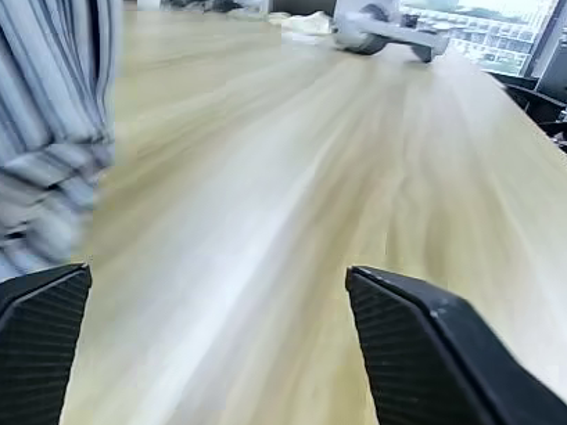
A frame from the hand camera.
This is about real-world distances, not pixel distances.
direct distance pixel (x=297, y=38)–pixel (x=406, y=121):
751 millimeters
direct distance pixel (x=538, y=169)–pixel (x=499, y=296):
271 millimeters
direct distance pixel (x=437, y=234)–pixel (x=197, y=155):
179 millimeters
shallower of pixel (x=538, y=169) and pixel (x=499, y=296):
pixel (x=499, y=296)
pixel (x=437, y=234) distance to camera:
285 millimeters
